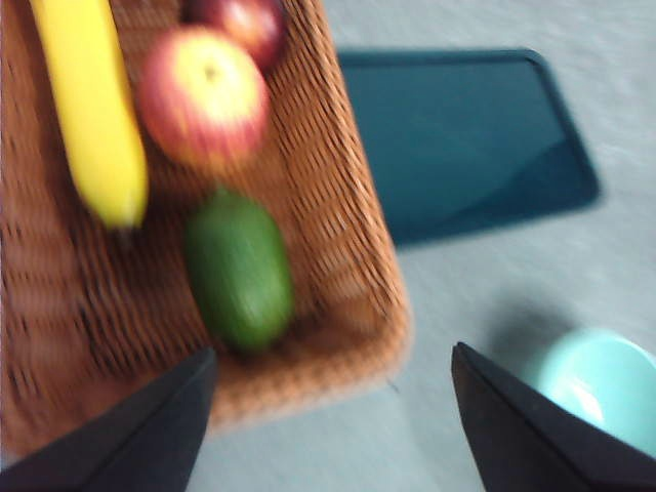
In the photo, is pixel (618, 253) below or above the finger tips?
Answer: Pixel (618, 253) appears above the finger tips in the photo.
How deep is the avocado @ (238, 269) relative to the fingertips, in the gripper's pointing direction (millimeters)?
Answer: About 113 millimeters, forward only.
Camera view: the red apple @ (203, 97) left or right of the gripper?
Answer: Left, as far as I can tell.
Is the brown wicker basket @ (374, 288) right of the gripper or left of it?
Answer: Right!
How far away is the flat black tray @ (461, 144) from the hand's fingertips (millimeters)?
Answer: Approximately 311 millimeters.
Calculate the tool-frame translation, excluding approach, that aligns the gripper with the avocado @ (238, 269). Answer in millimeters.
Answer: The sideways and vertical offset from the gripper's axis to the avocado @ (238, 269) is 51 millimeters left and 23 millimeters down.
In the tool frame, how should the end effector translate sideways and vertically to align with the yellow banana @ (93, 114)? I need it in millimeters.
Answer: You'd move 126 millimeters left and 50 millimeters up.
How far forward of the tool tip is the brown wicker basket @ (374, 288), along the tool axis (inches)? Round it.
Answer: Looks like 5 inches.
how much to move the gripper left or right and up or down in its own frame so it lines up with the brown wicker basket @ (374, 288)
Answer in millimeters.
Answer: Move 21 millimeters right and 42 millimeters down.
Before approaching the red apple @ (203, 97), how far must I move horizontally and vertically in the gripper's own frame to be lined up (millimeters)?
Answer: The gripper should go 69 millimeters left and 59 millimeters up.
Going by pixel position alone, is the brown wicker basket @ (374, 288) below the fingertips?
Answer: No.
